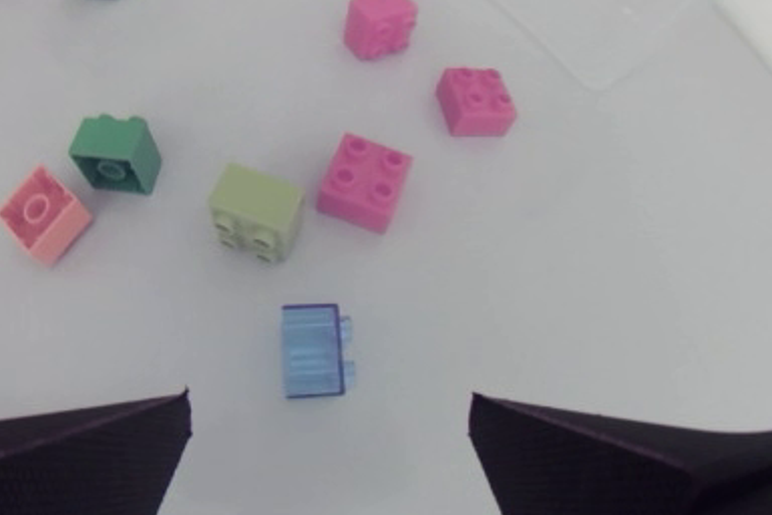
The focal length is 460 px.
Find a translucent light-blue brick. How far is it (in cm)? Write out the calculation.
Location: (316, 328)
Endpoints: (315, 304), (319, 395)
Apparent size = √((319 - 315)² + (395 - 304)²) = 91 px
True size ≈ 3.0 cm
Depth = focal length · true size / apparent size = 460 · 3.0 / 91 = 15.2 cm
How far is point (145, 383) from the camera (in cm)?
17.0
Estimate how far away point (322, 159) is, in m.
0.205
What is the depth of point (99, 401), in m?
0.166
